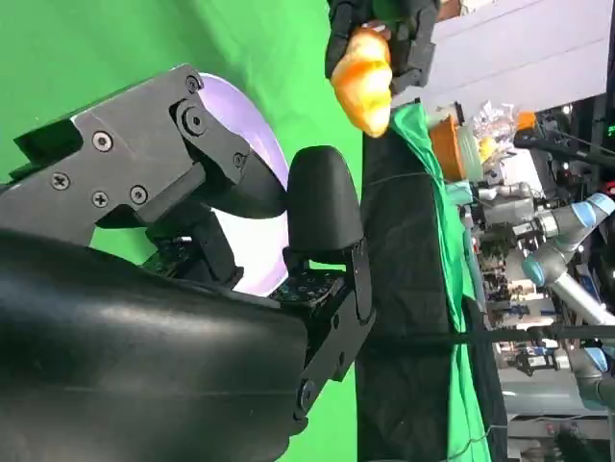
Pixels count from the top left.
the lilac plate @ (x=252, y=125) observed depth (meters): 0.354
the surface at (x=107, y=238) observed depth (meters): 0.230
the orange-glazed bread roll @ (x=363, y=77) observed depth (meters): 0.301
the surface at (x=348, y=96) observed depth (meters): 0.309
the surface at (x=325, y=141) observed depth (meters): 0.569
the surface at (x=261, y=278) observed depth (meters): 0.313
